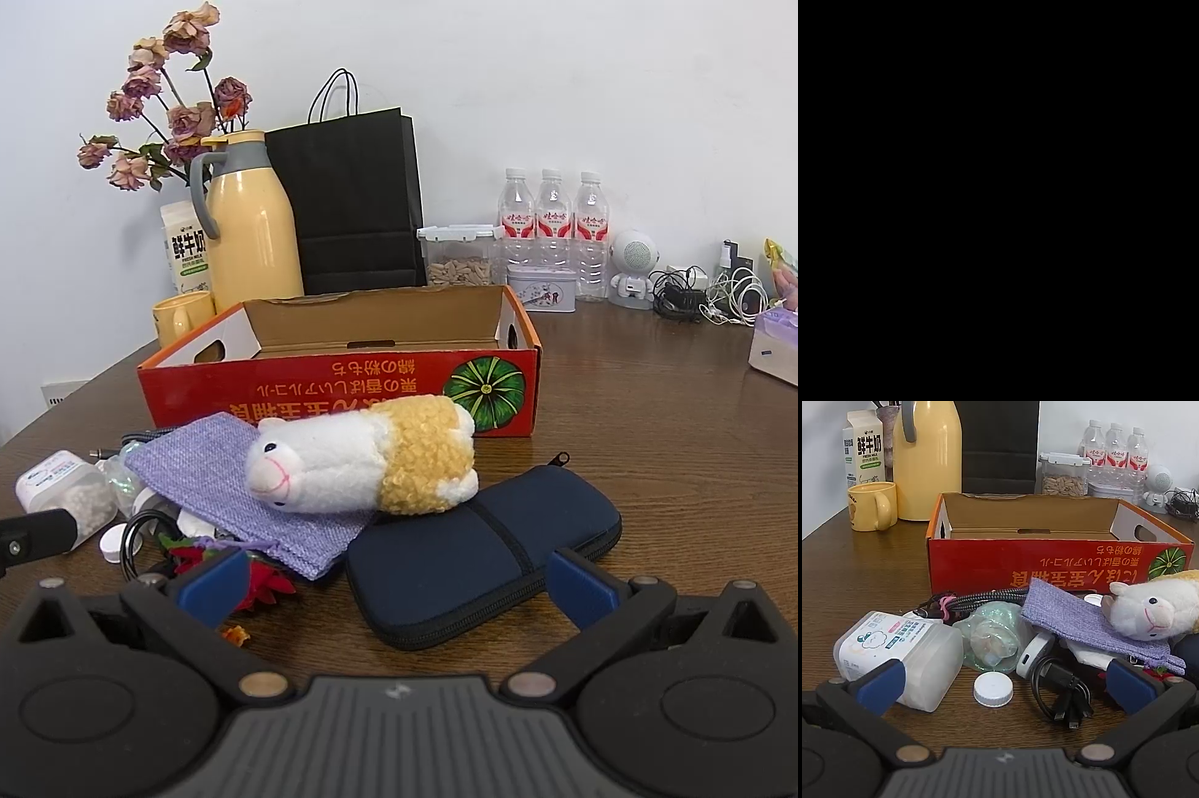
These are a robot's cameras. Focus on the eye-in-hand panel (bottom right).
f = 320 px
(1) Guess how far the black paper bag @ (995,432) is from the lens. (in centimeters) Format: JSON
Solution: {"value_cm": 66.0}
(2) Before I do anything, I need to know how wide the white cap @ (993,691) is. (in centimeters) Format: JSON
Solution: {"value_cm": 2.9}
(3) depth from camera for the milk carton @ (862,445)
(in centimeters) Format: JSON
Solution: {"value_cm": 58.1}
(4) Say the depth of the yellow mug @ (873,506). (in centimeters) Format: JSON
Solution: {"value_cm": 51.8}
